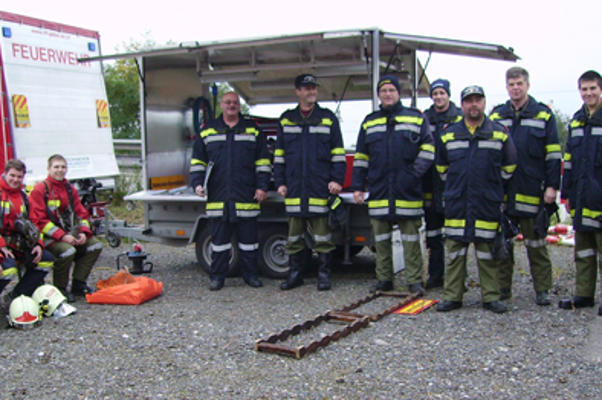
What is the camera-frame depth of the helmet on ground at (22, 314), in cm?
513.3
